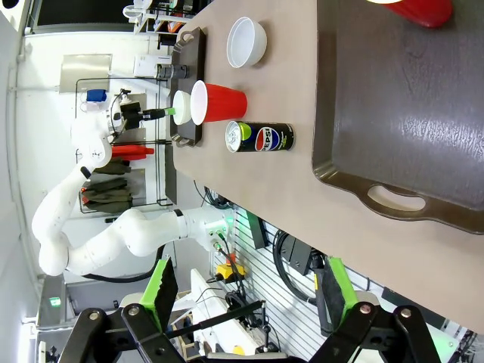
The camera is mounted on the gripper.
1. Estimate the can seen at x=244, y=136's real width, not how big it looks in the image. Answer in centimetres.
4.6 centimetres, roughly.
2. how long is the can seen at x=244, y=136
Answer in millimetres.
Somewhere around 121 millimetres.
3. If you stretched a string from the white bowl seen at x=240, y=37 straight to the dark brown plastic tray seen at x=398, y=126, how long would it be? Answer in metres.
About 0.412 metres, straight-line.
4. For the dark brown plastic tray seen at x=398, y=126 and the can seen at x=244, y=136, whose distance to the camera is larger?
I think the can.
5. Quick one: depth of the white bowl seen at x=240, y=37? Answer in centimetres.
Its depth is about 55.1 centimetres.
